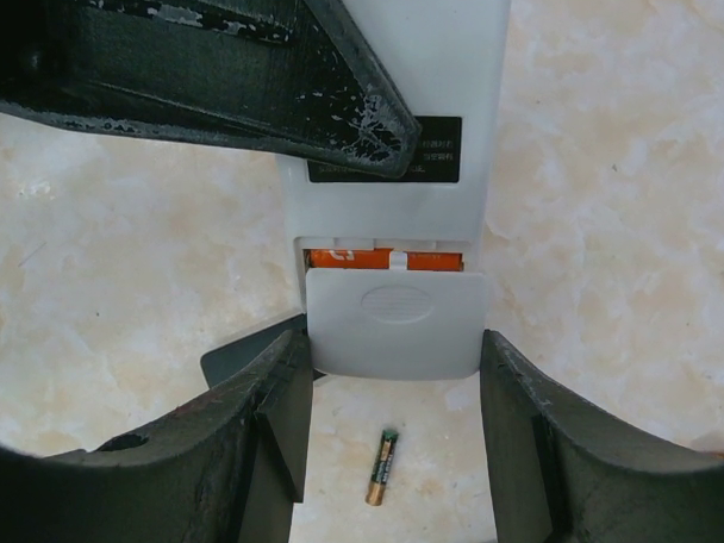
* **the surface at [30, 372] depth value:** 0.304 metres
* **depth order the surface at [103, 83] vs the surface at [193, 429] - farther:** the surface at [103, 83]
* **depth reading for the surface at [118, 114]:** 0.104 metres
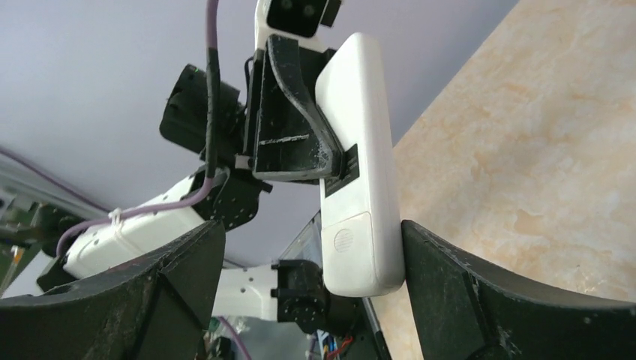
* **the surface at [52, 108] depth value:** 0.586 metres
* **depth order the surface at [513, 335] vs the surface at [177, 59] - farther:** the surface at [177, 59]
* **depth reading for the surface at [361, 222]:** 0.143 metres
